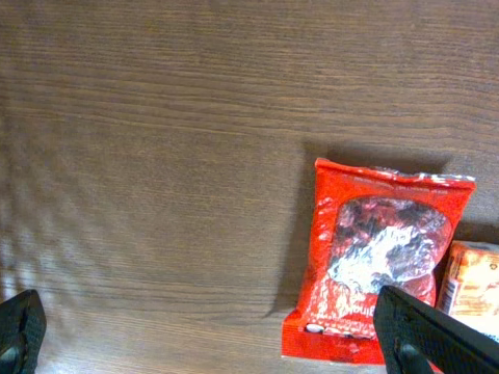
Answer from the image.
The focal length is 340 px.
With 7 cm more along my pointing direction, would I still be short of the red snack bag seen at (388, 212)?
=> yep
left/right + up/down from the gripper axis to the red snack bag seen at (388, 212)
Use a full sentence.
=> It's 12.8 cm right and 5.1 cm down in the gripper's frame.
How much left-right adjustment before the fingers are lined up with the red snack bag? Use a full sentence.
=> To be in line with the red snack bag, the fingertips should slide 12.8 cm right.
